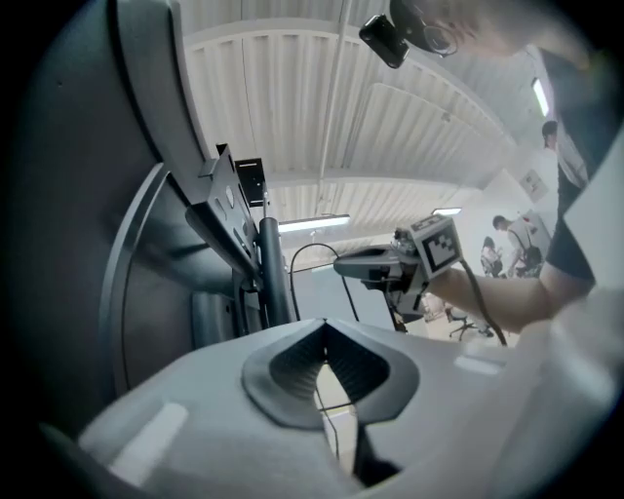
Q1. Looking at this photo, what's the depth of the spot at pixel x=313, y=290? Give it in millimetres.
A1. 1305 millimetres

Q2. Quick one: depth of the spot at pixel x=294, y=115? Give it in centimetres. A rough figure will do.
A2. 111 centimetres

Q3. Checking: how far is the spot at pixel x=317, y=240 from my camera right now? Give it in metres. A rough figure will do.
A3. 3.27 metres

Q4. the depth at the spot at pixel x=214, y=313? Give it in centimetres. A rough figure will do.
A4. 18 centimetres

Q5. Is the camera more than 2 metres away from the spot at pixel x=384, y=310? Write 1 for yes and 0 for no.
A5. 0

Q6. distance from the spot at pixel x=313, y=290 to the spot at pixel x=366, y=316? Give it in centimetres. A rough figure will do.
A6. 52 centimetres

